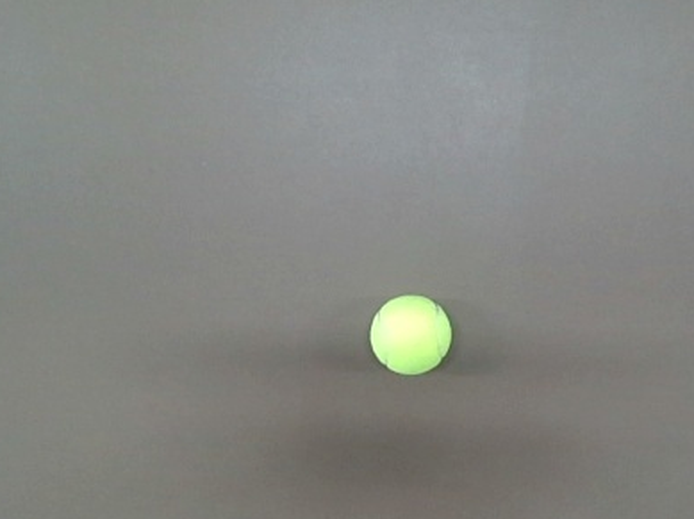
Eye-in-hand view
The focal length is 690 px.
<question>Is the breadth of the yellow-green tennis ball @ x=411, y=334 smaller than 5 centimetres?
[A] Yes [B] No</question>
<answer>[B] No</answer>
